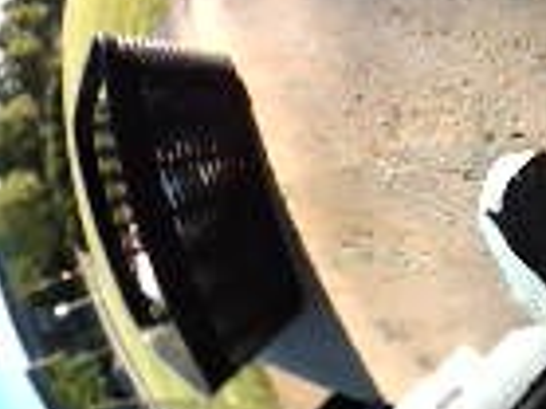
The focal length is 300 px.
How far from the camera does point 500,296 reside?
166 mm

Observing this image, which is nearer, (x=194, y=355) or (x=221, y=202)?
(x=194, y=355)

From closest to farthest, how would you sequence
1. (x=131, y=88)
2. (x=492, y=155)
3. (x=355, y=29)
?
1. (x=492, y=155)
2. (x=355, y=29)
3. (x=131, y=88)

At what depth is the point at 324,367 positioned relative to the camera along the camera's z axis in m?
0.364

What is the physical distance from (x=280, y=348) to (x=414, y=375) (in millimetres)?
218

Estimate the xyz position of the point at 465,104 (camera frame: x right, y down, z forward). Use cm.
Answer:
(11.7, -6.4, 15.3)

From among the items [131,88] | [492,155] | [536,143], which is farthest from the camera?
[131,88]

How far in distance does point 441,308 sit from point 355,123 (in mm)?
167

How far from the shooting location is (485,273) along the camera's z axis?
172 mm

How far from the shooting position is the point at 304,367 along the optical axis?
400 millimetres

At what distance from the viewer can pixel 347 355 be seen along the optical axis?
319 mm

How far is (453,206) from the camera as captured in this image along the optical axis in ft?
0.581

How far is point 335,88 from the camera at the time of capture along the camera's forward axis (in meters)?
0.228

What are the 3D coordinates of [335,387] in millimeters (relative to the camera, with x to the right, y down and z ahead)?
(69, 247, 363)

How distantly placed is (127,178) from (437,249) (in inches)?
9.52

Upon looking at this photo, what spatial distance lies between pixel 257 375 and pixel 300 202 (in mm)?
1974

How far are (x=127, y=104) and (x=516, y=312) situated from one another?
0.340 meters

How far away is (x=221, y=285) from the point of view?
0.904ft

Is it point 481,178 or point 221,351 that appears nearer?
point 481,178

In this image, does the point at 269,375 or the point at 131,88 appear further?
the point at 269,375

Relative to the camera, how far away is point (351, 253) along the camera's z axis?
26.2 centimetres

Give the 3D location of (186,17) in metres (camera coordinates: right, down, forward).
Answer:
(-0.144, -0.267, 0.402)

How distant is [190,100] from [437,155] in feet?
0.733
